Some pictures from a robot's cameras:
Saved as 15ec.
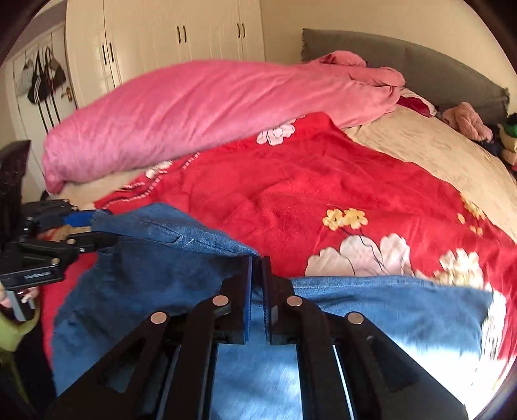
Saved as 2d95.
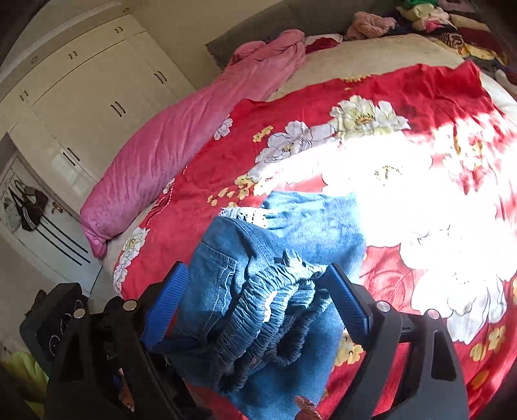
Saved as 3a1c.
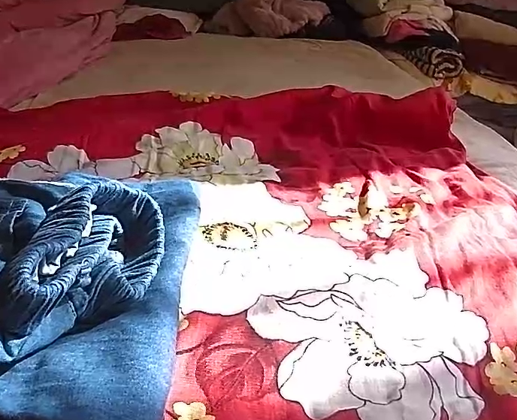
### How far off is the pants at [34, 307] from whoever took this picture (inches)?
7.0 inches

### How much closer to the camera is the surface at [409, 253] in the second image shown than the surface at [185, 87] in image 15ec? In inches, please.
7.9 inches

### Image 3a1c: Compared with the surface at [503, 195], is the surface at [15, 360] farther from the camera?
No

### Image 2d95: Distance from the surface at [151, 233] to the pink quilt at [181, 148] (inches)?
11.5 inches

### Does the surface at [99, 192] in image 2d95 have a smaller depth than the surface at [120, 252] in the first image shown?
No

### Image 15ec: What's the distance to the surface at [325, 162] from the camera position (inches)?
12.3 inches

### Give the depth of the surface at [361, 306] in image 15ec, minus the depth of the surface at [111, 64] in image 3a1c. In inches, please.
-39.2 inches

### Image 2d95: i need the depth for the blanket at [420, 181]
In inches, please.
6.5 inches

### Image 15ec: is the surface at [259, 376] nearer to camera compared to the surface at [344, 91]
Yes

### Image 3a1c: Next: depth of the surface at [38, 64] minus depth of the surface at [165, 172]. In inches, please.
18.6 inches

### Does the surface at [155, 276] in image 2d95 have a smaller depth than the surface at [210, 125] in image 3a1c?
Yes

